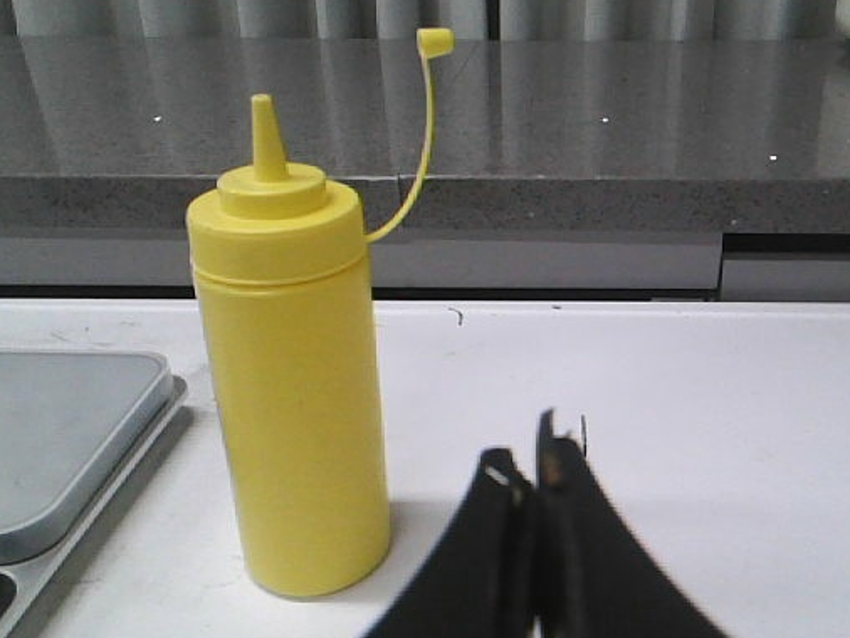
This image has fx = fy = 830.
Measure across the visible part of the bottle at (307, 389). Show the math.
Real span ≈ 19.9 cm
Edge pixels: (271, 100), (332, 589)
Apparent span = √((332 − 271)² + (589 − 100)²) = 493 px
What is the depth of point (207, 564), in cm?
36.5
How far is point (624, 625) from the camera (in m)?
0.071
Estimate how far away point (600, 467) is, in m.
0.428
